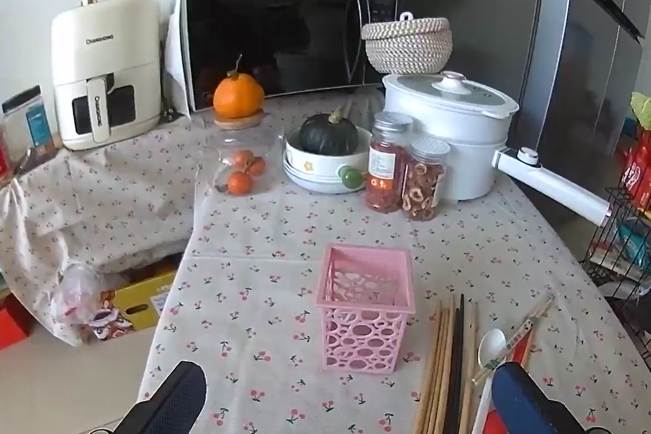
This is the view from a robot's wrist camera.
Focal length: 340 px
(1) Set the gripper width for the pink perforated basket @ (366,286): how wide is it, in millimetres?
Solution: 74
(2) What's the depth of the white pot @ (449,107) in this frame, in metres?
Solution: 0.438
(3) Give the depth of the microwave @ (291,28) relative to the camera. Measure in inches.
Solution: 21.0
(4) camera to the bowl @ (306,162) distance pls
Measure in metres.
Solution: 0.514
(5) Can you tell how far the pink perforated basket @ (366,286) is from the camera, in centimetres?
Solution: 33.1
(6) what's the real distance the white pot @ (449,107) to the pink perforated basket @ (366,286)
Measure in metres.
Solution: 0.296
